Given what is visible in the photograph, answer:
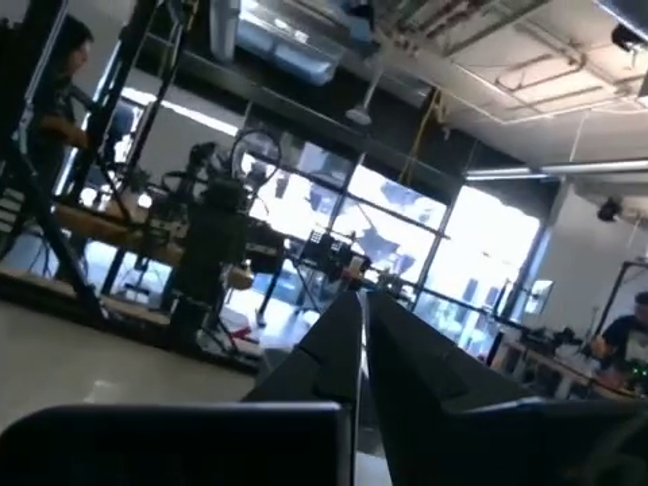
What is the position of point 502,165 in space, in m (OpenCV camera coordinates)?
(1.930, -0.839, 4.708)

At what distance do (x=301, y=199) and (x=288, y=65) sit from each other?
1272mm

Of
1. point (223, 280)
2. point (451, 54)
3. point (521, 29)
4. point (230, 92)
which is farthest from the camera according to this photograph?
point (230, 92)

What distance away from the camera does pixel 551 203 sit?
15.704 feet

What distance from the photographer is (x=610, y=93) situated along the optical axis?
344.5 cm

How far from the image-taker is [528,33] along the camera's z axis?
3227 millimetres

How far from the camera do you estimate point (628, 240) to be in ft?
13.766

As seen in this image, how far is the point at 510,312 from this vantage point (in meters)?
4.321

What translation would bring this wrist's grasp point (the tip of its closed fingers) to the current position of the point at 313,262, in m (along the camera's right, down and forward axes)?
(-0.108, 0.166, 4.080)

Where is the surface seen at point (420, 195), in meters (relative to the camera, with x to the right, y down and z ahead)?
(1.010, -0.504, 4.601)

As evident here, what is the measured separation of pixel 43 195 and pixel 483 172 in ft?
14.826

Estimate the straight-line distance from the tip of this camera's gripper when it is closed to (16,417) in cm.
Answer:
46.9

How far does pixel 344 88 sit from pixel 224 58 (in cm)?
119.7

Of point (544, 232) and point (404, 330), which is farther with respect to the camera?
point (544, 232)

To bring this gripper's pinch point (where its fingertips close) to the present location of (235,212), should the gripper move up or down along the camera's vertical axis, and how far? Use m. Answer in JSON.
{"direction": "up", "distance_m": 0.060}

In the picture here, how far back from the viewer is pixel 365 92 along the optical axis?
4.448 meters

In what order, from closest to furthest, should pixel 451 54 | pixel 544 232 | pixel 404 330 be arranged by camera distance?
pixel 404 330, pixel 451 54, pixel 544 232

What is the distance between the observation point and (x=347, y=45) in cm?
387.4

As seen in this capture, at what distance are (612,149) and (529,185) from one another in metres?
0.865

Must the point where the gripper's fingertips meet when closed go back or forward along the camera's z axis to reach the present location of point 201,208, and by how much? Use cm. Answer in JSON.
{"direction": "forward", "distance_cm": 49.1}

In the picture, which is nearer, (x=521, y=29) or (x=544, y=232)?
(x=521, y=29)

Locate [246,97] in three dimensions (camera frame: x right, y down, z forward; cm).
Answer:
(-74.9, -140.3, 424.5)

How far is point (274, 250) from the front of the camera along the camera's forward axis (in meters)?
0.626

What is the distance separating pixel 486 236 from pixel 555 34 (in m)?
2.092

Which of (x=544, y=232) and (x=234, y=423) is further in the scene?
(x=544, y=232)

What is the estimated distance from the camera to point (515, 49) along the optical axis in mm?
3439

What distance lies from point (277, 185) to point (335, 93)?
1.090m
